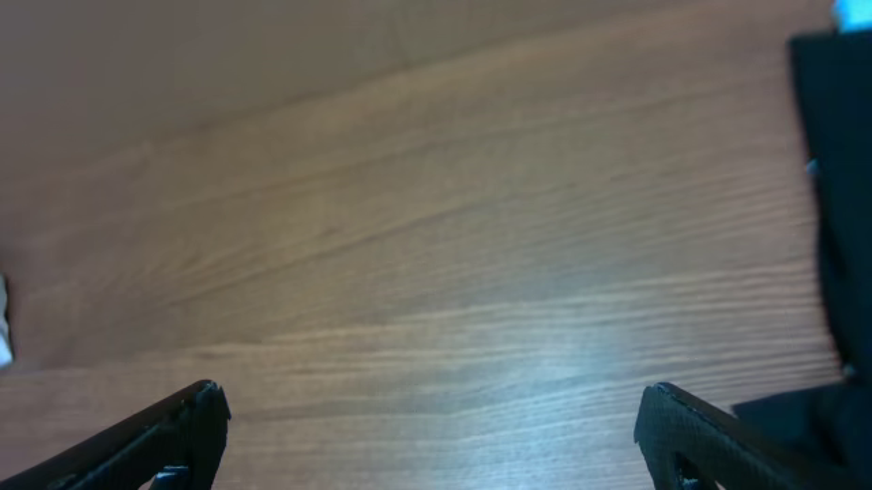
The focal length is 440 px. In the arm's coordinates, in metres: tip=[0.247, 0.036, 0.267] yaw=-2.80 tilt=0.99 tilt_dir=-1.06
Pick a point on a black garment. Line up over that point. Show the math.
Black garment: pixel (815, 419)
Where the gripper would land: (527, 476)
Error right in the picture ≈ 0.191 m
Error up in the picture ≈ 0.030 m
Picture right, in the arm's axes = (cos(yaw), sin(yaw)) = (cos(-2.80), sin(-2.80)) = (-0.942, -0.335)
Picture up, in the arm's axes = (-sin(yaw), cos(yaw)) = (0.335, -0.942)
Move = error right · picture right + error up · picture up = 0.191 · (-0.942, -0.335) + 0.030 · (0.335, -0.942) = (-0.170, -0.092) m
Goal = tip + move = (0.247, 0.036) + (-0.170, -0.092) = (0.077, -0.056) m
Distance to move = √((-0.170)² + (-0.092)²) = 0.193 m
Lined up before the move (within 0.02 m)? 0.193 ≥ 0.02, so no
